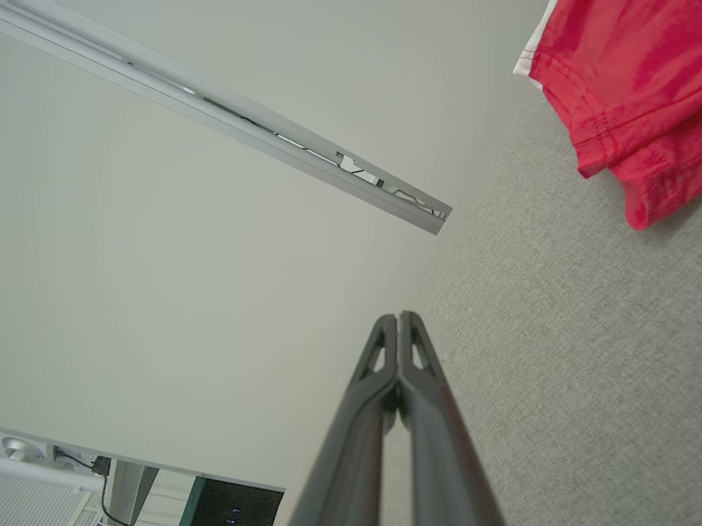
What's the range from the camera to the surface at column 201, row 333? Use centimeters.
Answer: Depth: 86.0 centimeters.
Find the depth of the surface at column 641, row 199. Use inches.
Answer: I'd say 5.9 inches.
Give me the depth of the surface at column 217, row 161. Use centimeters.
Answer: I'd say 71.5 centimeters.
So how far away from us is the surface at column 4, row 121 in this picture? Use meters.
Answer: It's about 0.704 meters away.
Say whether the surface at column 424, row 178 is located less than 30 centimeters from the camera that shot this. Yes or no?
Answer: no
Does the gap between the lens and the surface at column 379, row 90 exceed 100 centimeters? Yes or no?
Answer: no
